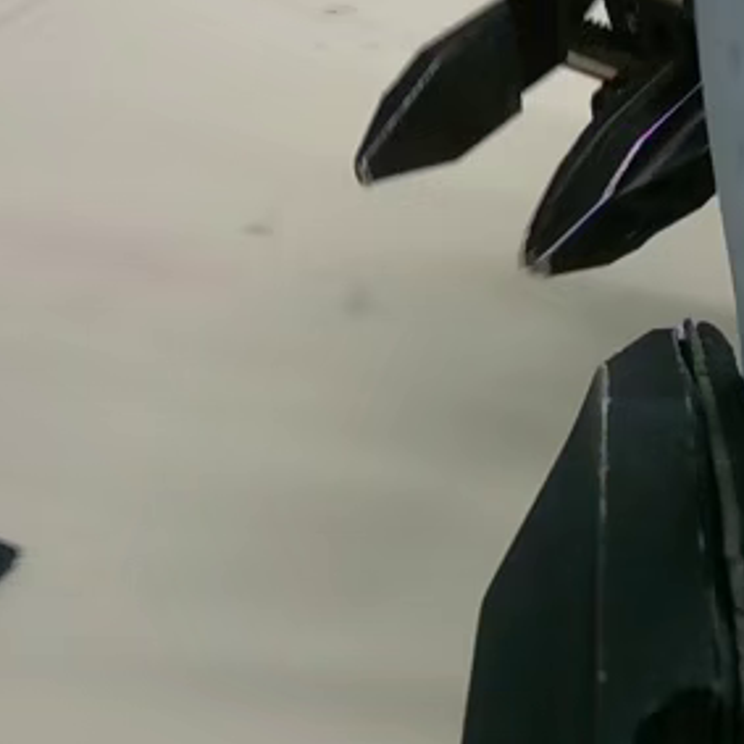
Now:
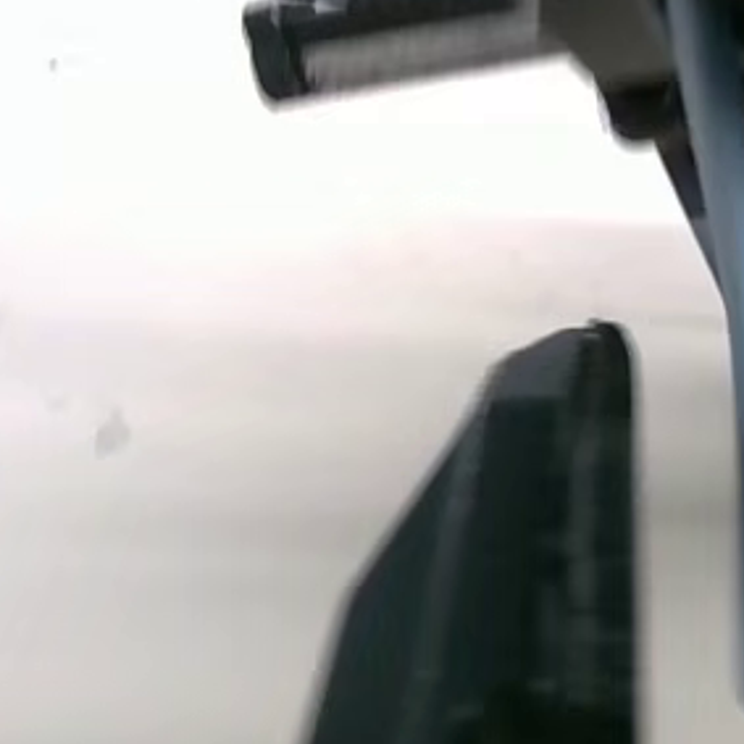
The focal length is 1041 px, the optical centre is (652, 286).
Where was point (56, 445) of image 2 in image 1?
[321, 307]
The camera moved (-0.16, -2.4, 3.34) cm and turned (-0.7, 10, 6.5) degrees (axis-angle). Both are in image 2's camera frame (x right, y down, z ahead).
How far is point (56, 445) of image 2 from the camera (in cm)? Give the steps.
Same point in image 1: (321, 307)
Lens distortion: too large to triangulate
Depth ≈ 26.6 cm
